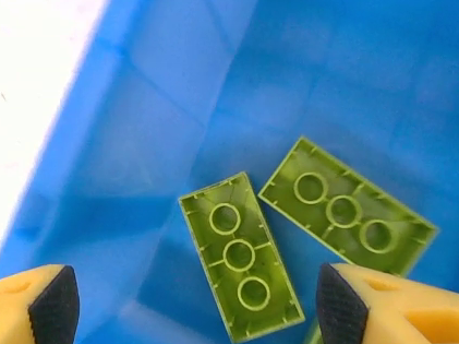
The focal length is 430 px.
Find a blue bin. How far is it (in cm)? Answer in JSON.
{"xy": [355, 7], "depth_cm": 20.8}
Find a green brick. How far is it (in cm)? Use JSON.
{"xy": [234, 244], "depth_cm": 18.0}
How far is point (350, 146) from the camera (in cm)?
19.8
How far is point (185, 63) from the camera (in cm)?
15.7
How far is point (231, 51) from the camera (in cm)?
20.9
